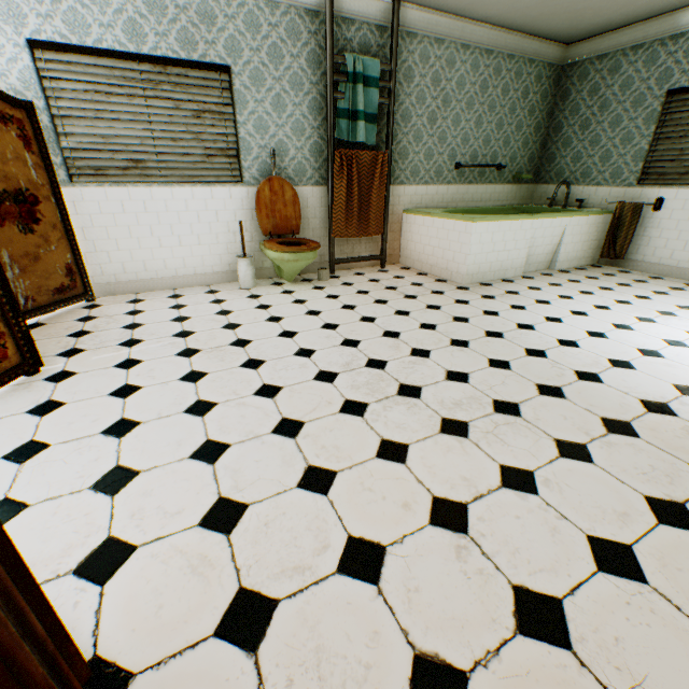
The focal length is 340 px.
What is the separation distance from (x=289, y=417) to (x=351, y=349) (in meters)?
0.97

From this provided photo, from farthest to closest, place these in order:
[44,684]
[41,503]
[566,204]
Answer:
[566,204] > [41,503] > [44,684]

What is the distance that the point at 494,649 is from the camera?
3.29 ft

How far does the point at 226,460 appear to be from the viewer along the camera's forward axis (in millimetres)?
1681

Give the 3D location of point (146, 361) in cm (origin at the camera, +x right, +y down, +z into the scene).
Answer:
(-149, 13, 260)

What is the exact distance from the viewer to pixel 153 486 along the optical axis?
154 cm

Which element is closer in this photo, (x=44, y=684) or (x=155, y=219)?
(x=44, y=684)

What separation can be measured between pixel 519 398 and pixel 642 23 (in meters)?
6.02

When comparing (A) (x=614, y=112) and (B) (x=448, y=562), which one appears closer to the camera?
(B) (x=448, y=562)

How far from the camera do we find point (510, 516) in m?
1.41

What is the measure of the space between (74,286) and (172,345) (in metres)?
1.76

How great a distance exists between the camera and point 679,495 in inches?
59.1

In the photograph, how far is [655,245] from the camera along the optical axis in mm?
5055

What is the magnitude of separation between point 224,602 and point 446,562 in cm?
76

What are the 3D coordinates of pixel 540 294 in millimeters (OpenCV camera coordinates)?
(2388, -608, 4188)

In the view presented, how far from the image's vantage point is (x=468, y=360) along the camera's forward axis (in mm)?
2637

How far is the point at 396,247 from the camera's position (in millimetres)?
5598

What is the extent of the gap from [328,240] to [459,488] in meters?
3.98

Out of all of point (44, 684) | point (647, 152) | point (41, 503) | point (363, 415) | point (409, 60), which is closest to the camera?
point (44, 684)

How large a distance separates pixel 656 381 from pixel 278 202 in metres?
4.12

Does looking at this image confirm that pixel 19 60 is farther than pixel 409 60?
No

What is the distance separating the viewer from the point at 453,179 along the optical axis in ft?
18.4

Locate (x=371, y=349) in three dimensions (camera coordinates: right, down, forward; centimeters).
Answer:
(22, 4, 280)
